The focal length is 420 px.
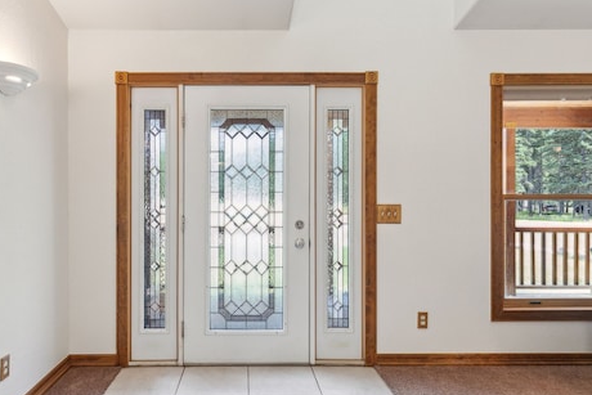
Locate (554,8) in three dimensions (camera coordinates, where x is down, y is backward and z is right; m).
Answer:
(-1.19, -2.81, 1.60)

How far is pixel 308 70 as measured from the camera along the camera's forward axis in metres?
2.86

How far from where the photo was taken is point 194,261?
2.80 m

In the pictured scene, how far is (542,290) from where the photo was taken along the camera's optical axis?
321cm

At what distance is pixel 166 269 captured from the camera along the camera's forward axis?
9.20 ft

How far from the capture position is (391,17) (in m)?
2.92

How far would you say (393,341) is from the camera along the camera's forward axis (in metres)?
2.96

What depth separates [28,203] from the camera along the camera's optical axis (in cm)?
220

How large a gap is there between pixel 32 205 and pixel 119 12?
131 centimetres

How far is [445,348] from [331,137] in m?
1.62

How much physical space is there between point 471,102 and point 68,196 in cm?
278

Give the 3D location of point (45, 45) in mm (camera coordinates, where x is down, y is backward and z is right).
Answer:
(-908, -2371, -1498)

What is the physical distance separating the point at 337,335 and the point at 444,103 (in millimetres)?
1723

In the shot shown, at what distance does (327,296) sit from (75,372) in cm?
172

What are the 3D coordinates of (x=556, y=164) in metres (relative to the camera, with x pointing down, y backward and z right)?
(-0.24, -3.18, 1.81)

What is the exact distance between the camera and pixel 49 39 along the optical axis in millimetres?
2417

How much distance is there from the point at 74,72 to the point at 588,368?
3928 millimetres

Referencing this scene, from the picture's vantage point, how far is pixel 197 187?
9.16ft

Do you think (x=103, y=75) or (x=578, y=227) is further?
(x=578, y=227)
